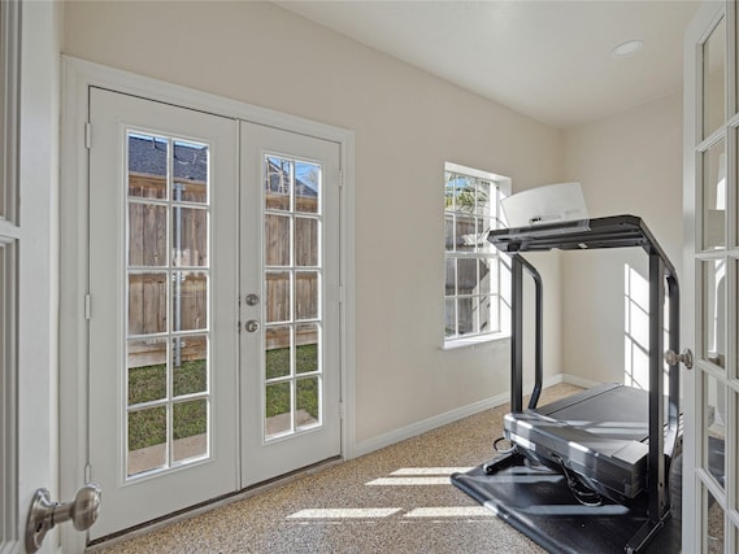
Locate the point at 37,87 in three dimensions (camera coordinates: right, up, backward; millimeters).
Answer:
(-497, 284, -579)

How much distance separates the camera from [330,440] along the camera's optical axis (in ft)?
8.15

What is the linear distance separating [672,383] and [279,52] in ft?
9.27

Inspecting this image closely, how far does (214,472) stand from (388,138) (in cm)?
238

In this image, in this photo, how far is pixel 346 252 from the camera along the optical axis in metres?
2.52

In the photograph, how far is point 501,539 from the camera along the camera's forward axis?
1784 mm

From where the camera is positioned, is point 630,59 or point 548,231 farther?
point 630,59

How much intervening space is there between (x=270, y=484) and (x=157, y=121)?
2050mm

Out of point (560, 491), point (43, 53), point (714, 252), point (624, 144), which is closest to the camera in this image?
point (43, 53)

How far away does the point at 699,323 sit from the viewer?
1253 mm

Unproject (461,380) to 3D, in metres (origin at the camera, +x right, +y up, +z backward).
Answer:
(0.79, -0.88, -3.24)

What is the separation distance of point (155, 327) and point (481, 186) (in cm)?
299

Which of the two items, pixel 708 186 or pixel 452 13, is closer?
pixel 708 186

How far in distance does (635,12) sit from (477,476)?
2.97 m

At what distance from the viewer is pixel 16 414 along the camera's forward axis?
1.72ft

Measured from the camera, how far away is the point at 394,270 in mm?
2787

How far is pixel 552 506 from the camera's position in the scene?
1.96m

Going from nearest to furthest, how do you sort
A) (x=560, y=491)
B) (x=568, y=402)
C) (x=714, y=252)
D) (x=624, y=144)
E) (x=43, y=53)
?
(x=43, y=53) < (x=714, y=252) < (x=560, y=491) < (x=568, y=402) < (x=624, y=144)

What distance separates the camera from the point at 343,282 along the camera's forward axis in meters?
2.51

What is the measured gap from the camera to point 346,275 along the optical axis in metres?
2.52

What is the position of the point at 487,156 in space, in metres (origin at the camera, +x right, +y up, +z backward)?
(1.07, 1.10, -3.45)

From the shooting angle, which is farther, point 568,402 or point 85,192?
point 568,402

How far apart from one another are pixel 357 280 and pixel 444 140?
143 cm
